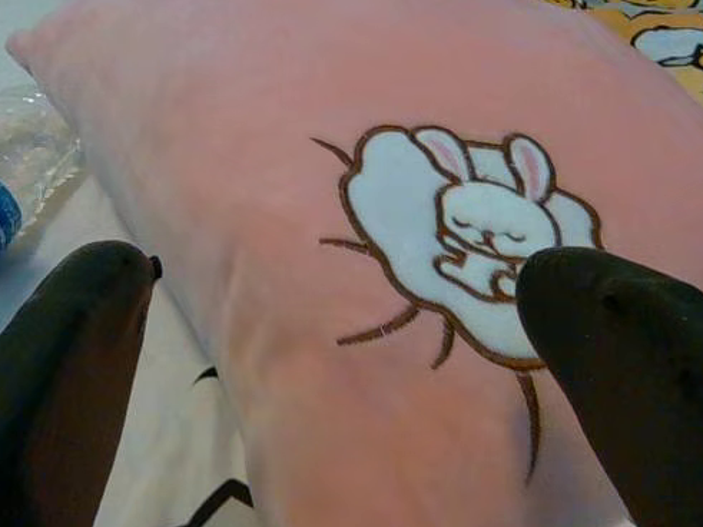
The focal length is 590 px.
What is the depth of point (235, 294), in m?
0.176
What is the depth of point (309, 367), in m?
0.152
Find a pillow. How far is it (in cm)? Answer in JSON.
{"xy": [344, 128], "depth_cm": 19.1}
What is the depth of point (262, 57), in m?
0.221
